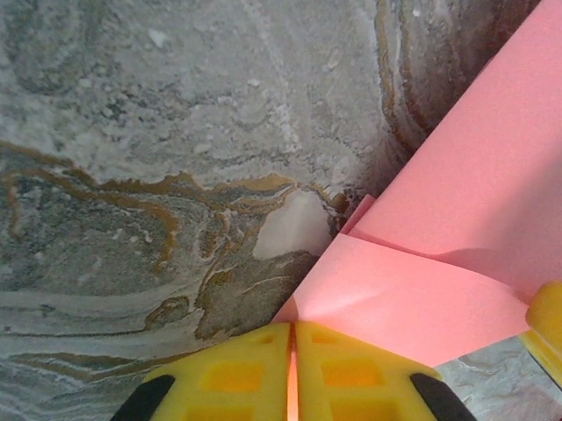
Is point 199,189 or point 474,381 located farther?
point 474,381

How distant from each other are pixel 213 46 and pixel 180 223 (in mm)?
33

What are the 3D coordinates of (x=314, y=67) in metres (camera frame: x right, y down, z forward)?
(0.006, -0.028, 0.067)

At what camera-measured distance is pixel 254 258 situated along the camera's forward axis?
3.10 inches

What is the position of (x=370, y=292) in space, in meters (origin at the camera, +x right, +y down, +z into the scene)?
(0.024, 0.023, 0.097)

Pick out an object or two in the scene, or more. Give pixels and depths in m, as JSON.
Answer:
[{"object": "sheet", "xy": [421, 298], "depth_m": 0.103}]

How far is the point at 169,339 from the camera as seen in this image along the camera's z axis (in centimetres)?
7.7

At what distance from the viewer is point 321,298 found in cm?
9.1

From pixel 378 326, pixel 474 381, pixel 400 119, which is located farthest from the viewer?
pixel 474 381

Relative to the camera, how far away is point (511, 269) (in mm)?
111

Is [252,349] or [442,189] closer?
[252,349]

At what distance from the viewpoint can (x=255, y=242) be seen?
0.254ft

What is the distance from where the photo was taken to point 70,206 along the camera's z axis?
0.058 m

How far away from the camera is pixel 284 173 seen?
0.074 meters

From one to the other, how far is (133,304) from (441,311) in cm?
8.9

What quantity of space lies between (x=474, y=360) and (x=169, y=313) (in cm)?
14.3

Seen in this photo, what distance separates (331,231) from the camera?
0.086 metres

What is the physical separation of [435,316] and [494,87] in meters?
0.068
